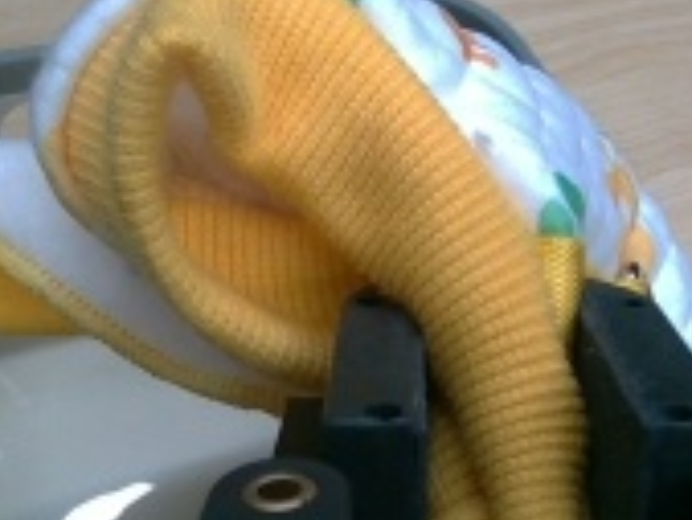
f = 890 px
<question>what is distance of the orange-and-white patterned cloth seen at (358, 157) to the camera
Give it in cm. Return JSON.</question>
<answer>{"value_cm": 9.3}</answer>
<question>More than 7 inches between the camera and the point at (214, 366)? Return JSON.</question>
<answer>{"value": false}</answer>
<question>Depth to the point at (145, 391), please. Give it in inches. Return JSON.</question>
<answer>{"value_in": 10.6}</answer>
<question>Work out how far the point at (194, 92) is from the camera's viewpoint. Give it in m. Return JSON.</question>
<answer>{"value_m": 0.095}</answer>
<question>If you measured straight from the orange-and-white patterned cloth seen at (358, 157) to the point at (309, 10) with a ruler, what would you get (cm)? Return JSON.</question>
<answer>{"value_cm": 1.6}</answer>
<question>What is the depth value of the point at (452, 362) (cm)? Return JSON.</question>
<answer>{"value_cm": 9.1}</answer>
